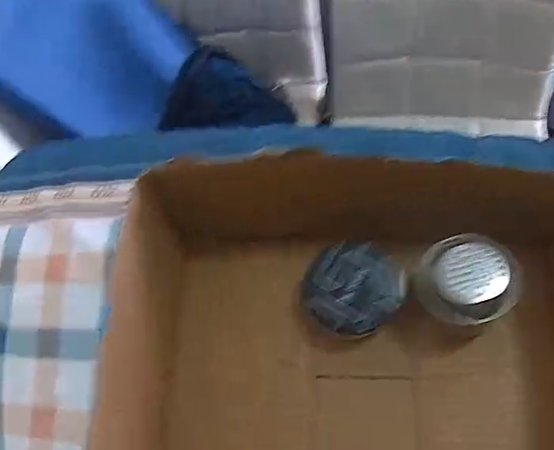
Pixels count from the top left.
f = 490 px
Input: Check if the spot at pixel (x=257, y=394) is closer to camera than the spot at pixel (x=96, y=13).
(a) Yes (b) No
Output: a
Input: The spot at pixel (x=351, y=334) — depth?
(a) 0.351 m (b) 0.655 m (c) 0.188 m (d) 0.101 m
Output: a
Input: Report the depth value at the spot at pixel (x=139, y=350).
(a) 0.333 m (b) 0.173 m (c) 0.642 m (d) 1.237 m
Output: a
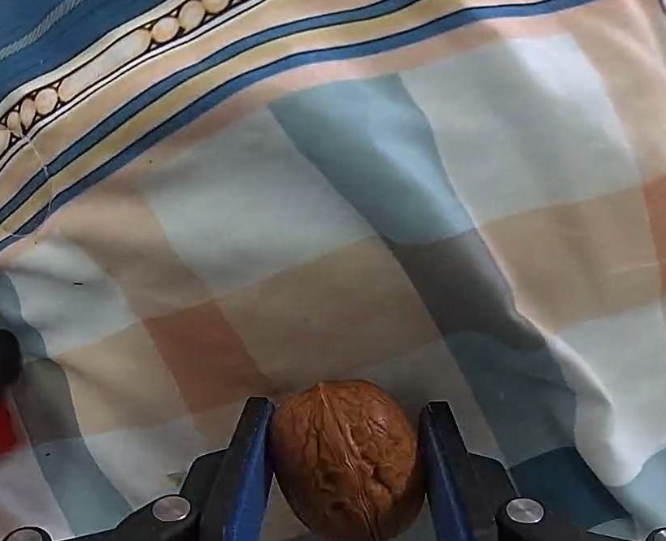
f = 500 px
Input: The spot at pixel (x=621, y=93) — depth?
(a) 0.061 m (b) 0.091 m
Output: b
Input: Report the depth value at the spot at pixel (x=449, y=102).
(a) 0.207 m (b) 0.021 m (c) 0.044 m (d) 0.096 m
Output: d
